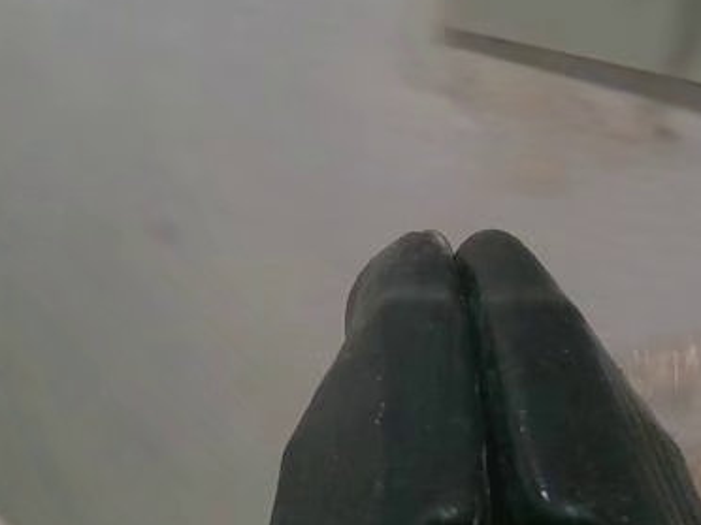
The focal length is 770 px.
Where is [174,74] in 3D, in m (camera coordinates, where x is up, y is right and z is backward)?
(0.100, -0.094, -0.405)

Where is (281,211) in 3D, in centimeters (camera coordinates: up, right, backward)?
(2.6, -3.4, -38.1)

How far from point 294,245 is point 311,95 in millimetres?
82

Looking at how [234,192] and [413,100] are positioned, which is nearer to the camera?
[413,100]

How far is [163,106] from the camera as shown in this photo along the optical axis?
1.389 feet

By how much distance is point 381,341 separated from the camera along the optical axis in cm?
7.1

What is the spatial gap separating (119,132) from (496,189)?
272 millimetres

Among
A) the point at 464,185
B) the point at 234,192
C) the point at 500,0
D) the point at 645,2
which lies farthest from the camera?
the point at 234,192

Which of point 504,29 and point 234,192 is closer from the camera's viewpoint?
point 504,29

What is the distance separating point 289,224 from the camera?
14.95 inches

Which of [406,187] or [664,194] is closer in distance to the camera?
[664,194]

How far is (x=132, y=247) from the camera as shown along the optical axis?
50.7cm

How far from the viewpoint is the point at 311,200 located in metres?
0.362

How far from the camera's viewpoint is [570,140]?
0.254m

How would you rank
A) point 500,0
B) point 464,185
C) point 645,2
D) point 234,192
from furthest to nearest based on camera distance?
point 234,192 > point 464,185 > point 500,0 > point 645,2

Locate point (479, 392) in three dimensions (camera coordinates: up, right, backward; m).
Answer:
(-0.011, 0.011, -0.068)

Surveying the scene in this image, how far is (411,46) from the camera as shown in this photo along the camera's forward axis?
0.943 feet

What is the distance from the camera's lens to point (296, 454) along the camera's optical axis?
6.6cm

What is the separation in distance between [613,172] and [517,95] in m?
0.043

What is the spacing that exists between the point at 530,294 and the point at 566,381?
13mm

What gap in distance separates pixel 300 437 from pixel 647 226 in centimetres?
20.6

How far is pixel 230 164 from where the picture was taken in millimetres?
398

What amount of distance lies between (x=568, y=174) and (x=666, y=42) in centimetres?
5.7
